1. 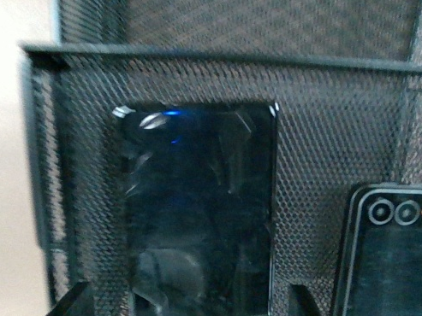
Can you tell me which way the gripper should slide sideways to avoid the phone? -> left
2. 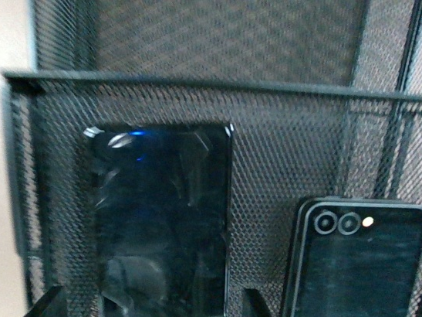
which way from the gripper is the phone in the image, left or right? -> right
